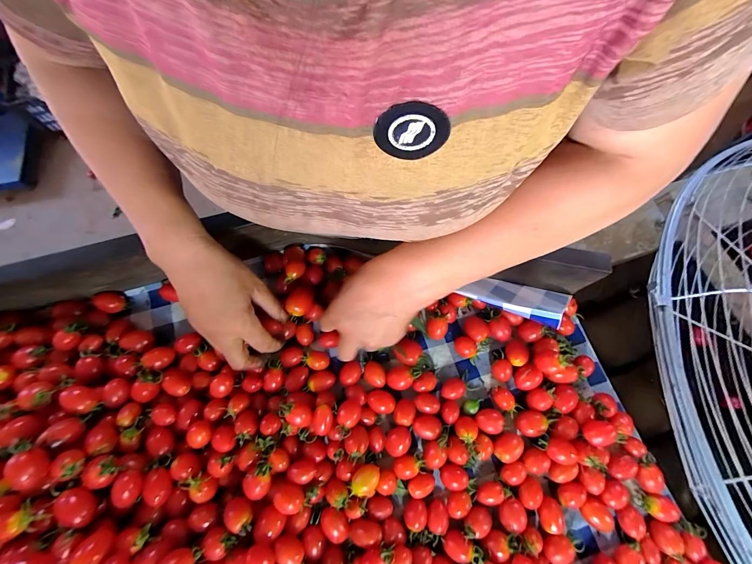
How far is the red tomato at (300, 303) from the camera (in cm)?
37.5
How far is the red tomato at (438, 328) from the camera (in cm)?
38.8
